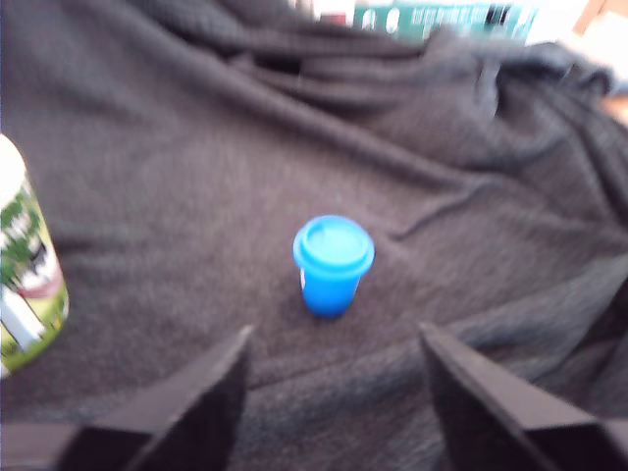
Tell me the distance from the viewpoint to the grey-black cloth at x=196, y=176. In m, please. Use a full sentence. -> The grey-black cloth at x=196, y=176 appears at a camera distance of 0.303m.
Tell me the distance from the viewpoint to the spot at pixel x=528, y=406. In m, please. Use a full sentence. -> The spot at pixel x=528, y=406 appears at a camera distance of 0.083m.
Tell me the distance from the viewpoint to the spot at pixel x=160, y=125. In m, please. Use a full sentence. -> The spot at pixel x=160, y=125 appears at a camera distance of 0.336m.
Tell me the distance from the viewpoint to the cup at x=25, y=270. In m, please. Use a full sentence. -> The cup at x=25, y=270 appears at a camera distance of 0.181m.
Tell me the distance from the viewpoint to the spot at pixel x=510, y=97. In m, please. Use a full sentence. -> The spot at pixel x=510, y=97 appears at a camera distance of 0.352m.
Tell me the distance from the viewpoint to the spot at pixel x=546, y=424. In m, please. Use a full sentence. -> The spot at pixel x=546, y=424 appears at a camera distance of 0.075m.
